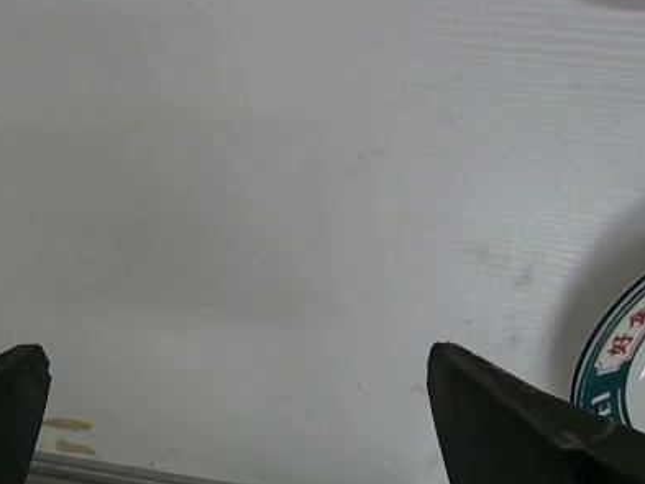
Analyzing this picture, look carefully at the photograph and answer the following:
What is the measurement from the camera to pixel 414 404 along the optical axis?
343 mm

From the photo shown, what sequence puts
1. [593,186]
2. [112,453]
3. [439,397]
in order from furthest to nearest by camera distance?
[112,453]
[593,186]
[439,397]

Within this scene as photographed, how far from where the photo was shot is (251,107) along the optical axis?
285 millimetres

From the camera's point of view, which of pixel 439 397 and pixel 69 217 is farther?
pixel 69 217

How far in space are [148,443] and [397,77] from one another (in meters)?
0.249

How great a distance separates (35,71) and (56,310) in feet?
0.415

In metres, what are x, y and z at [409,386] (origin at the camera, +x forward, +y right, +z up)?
(0.339, 0.045, -0.076)

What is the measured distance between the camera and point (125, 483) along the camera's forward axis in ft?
1.264

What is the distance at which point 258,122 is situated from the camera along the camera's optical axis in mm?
287

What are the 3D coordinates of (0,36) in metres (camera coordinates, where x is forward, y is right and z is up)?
(0.279, -0.143, 0.092)

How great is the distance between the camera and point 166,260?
0.318 m

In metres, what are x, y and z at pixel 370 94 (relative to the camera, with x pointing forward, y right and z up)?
(0.280, 0.019, 0.062)

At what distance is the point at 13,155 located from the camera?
301 mm

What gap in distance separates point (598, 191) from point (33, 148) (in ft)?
0.845

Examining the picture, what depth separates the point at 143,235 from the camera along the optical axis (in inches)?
12.34

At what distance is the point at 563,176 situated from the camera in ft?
0.946

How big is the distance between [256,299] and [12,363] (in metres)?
0.201

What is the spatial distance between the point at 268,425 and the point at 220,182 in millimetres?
144

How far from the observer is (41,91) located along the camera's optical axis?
0.943 ft

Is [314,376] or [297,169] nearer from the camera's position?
[297,169]

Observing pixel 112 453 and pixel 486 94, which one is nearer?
pixel 486 94

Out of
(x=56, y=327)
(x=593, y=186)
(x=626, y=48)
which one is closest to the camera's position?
(x=626, y=48)

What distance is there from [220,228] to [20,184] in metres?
0.103
